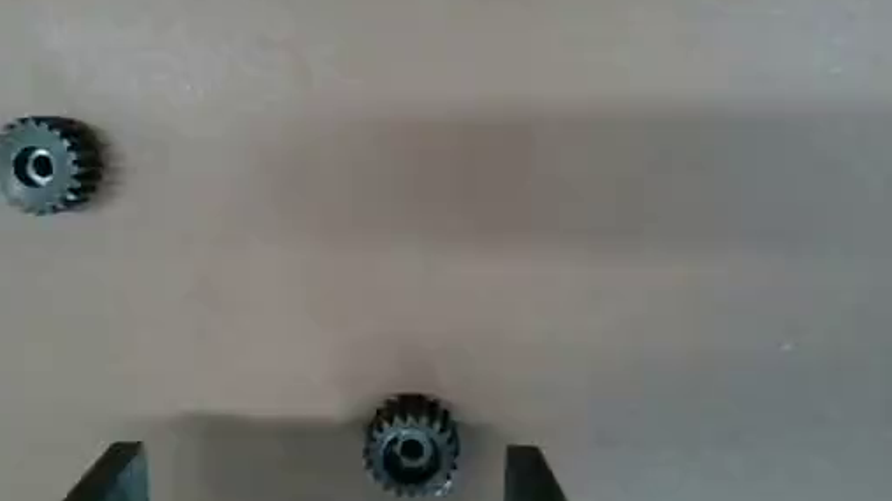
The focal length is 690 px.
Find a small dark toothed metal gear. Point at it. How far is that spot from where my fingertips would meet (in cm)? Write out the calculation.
Where the fingertips would meet: pixel (329, 461), depth: about 15.6 cm
Small dark toothed metal gear: pixel (410, 450), depth: about 15.6 cm
Ahead = object depth - fingertip depth = 15.6 - 15.6 = 0.0 cm
Right of the fingertips: about 1.9 cm
Down from the fingertips: about -0.2 cm
Distance = sqrt(ahead^2 + right^2 + down^2) = sqrt(0.0^2 + 1.9^2 + (-0.2)^2) = 1.9 cm
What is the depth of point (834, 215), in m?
0.146
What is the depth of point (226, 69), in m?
0.151
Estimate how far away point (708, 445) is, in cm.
15.7
